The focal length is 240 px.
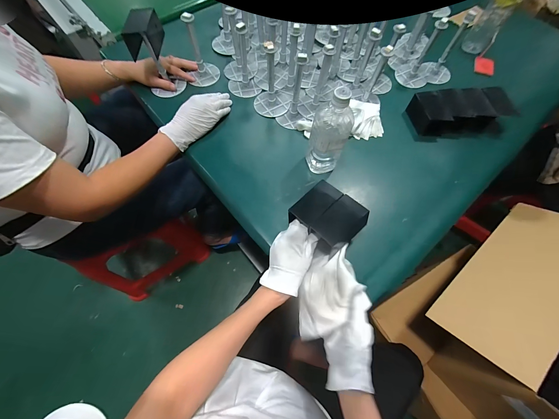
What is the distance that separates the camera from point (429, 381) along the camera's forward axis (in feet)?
2.35

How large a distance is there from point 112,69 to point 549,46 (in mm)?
1575

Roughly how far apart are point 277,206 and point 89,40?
966mm

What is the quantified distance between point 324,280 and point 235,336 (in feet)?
0.57

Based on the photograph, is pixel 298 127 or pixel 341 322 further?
pixel 298 127

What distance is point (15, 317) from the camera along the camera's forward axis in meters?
1.20

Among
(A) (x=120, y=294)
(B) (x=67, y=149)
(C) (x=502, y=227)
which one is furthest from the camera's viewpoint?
(A) (x=120, y=294)

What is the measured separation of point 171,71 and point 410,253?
73.7 centimetres

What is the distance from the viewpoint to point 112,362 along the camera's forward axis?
1.02 meters

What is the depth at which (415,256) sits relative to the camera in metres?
0.48

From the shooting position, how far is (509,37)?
1054 mm

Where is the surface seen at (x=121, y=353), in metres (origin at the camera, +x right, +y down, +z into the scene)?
(-0.685, 0.624, 1.038)

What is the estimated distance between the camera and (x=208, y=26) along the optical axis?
753 mm

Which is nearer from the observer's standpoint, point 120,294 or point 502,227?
point 502,227

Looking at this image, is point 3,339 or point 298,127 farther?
point 3,339

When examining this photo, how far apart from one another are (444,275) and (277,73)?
0.86 metres

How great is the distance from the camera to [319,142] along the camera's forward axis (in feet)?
1.52

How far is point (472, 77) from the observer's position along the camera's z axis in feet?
2.43

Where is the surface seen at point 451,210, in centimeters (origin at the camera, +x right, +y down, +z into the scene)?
(38.0, 0.2, 53.1)

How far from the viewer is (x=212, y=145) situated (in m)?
0.60

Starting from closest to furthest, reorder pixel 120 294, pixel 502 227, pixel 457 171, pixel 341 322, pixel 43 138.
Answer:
pixel 341 322
pixel 43 138
pixel 457 171
pixel 502 227
pixel 120 294

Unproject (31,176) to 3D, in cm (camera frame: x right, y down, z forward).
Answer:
(-37.1, -4.9, 36.0)

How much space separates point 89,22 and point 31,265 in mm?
1188
